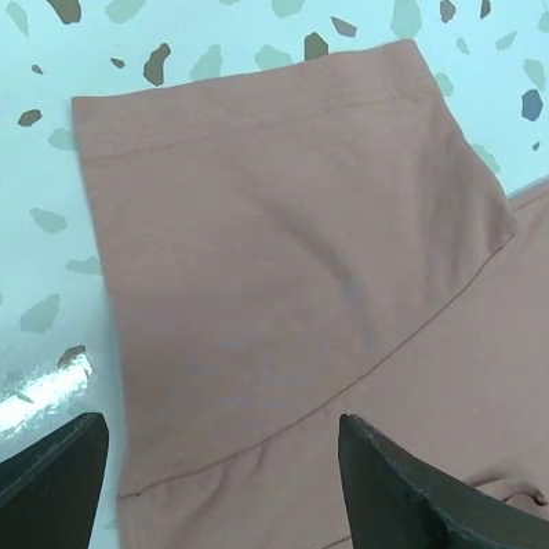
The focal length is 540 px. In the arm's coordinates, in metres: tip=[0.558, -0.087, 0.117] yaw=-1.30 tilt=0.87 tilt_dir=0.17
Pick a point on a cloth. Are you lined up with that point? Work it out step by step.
Cloth: at (301, 220)
Going straight down, the gripper lands at: (204, 393)
Gap right in the picture ≈ 0.044 m
Gap up in the picture ≈ 0.080 m
Picture right, in the arm's axes = (cos(yaw), sin(yaw)) = (cos(-1.30), sin(-1.30)) = (0.267, -0.964)
Picture up, in the arm's axes = (-sin(yaw), cos(yaw)) = (0.964, 0.267)
Move = gap right * picture right + gap up * picture up = 0.044 * (0.267, -0.964) + 0.080 * (0.964, 0.267) = (0.089, -0.021) m
Goal = tip + move = (0.558, -0.087) + (0.089, -0.021) = (0.647, -0.108) m
Distance to move = sqrt(0.089^2 + (-0.021)^2) = 0.091 m
Lined up (within 0.02 m)? 0.091 >= 0.02, so no
